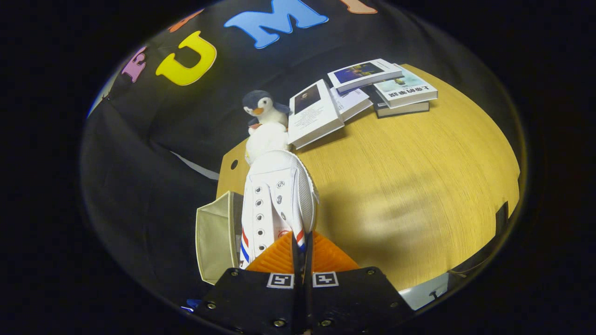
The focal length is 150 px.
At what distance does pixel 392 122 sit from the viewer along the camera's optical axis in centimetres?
34.3

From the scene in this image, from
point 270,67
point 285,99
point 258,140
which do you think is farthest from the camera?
point 285,99

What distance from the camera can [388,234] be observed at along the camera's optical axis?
249 mm

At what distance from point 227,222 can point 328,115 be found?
0.475 metres

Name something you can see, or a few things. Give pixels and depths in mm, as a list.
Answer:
- wooden table (409, 186): 265 mm
- white canvas shoe (277, 204): 150 mm
- plush penguin (264, 116): 478 mm
- beige storage box (215, 237): 366 mm

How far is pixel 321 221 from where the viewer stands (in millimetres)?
344

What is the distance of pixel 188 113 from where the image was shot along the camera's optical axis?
594mm

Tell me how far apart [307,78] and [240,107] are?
35.6 centimetres

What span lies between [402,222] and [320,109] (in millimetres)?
386

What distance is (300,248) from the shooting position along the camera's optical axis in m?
0.120

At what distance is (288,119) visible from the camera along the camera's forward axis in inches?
20.10

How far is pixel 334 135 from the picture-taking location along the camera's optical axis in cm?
43.4

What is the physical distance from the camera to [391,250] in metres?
0.228

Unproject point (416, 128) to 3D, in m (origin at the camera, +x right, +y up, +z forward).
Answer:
(0.298, 0.134, 0.295)

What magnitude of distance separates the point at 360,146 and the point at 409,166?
0.468ft

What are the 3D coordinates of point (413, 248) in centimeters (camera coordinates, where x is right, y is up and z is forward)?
(22.0, -16.9, 20.4)

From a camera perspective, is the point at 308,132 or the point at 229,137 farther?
the point at 229,137

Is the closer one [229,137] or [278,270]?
[278,270]
